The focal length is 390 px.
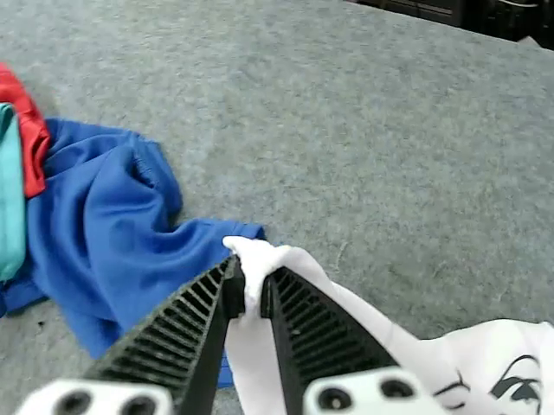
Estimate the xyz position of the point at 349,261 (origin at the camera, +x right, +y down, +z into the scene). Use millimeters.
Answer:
(64, 46, 308)

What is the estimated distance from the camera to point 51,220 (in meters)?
0.301

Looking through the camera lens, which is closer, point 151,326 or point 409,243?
point 151,326

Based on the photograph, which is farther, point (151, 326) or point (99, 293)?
point (99, 293)

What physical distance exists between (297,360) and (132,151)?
0.276 meters

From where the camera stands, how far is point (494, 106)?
0.361 meters

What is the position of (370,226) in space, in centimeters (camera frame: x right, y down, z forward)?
(8.4, 2.0, 31.9)

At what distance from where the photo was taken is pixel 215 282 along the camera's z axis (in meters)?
0.118

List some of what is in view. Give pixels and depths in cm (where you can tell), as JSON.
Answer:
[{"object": "crumpled blue fabric shirt", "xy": [105, 234], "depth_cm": 28.4}, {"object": "red garment", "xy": [26, 130], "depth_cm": 32.4}, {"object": "teal garment", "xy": [7, 199]}]

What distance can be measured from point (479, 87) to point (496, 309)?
0.203m

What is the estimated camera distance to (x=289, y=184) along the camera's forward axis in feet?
1.090

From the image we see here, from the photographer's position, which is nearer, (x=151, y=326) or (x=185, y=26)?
(x=151, y=326)

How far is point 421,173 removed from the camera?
1.107ft

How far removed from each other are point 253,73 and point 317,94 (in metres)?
0.065

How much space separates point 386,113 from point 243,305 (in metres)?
0.285

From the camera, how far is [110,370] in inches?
3.20

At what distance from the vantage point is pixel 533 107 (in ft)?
1.181

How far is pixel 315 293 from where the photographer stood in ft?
0.362
